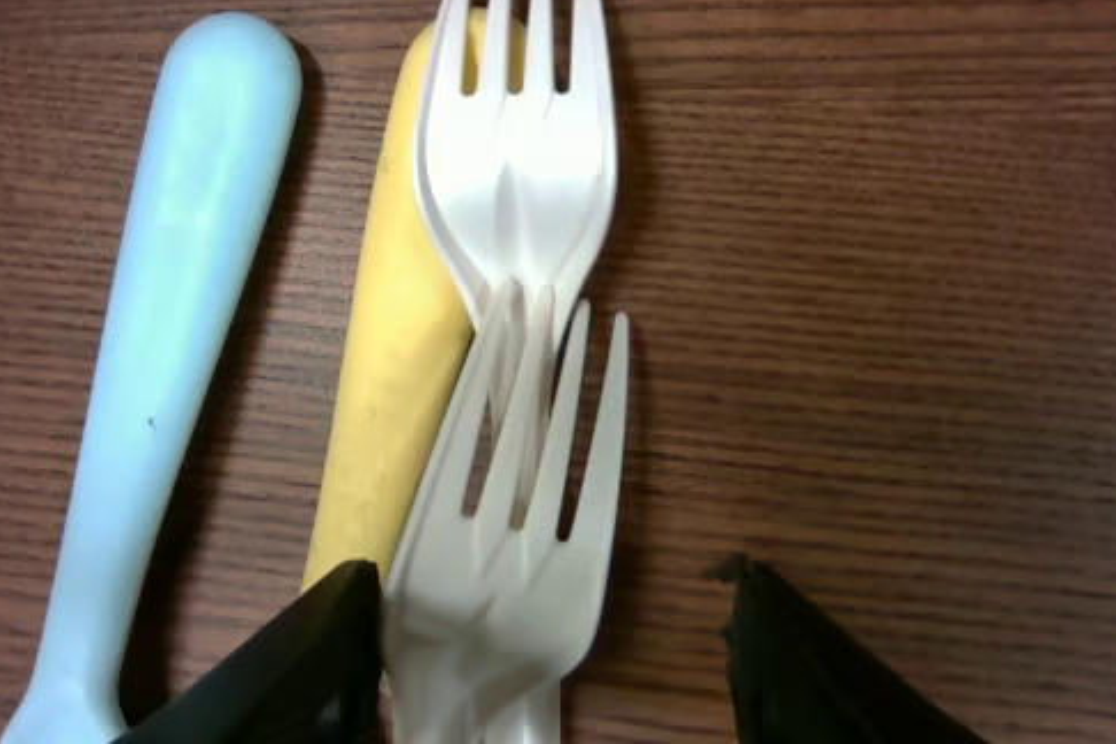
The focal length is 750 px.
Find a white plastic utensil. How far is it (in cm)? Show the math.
Pixel: (497, 586)
Edges: (414, 506), (611, 539)
Apparent span = √((611 − 414)² + (539 − 506)²) = 200 px
Actual span ≈ 2.8 cm
Depth = focal length × actual span / apparent span = 750 × 2.8 / 200 = 10.5 cm
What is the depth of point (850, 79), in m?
0.11
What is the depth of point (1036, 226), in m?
0.11
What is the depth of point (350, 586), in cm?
8.4
